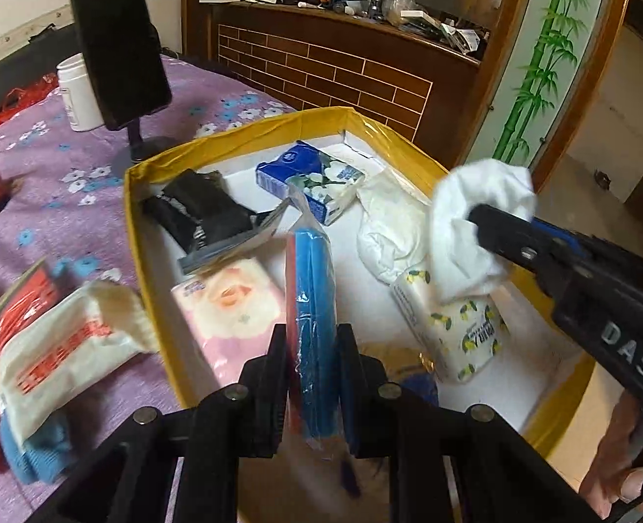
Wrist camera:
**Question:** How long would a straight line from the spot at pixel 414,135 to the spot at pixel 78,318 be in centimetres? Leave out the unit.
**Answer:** 90.5

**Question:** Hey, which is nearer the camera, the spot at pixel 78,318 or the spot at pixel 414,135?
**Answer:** spot at pixel 78,318

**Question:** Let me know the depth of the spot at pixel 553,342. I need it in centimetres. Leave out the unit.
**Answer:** 18.0

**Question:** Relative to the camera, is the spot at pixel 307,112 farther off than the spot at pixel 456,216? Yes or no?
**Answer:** Yes.

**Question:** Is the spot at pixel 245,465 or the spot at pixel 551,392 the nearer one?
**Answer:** spot at pixel 245,465

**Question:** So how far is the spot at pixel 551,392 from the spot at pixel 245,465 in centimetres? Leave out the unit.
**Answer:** 20.5

